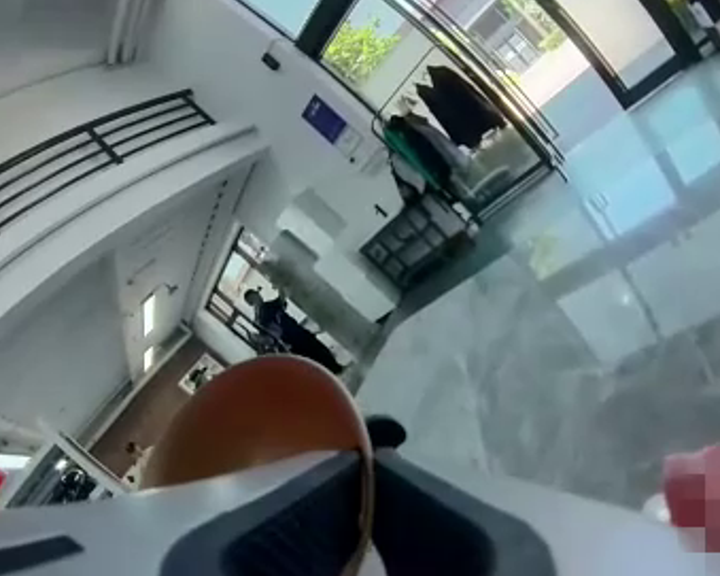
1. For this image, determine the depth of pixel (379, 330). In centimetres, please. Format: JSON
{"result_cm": 367.8}
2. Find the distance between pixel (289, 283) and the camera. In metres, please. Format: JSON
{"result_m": 4.112}
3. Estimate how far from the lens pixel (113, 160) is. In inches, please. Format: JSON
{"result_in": 99.2}
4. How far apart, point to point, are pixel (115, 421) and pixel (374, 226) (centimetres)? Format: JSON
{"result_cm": 573.7}
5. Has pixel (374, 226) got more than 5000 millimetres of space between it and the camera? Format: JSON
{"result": false}
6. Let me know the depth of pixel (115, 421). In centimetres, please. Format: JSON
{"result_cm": 480.8}
